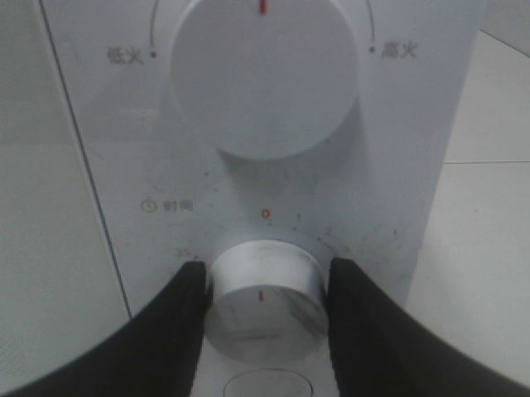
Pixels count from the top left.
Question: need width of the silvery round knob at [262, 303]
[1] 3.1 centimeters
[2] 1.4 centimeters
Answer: 1

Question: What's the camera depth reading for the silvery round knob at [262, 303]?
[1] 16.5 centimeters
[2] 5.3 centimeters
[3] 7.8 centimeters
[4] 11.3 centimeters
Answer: 4

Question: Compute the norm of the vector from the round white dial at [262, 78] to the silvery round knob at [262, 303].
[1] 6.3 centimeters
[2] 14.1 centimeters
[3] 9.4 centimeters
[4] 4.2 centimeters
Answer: 1

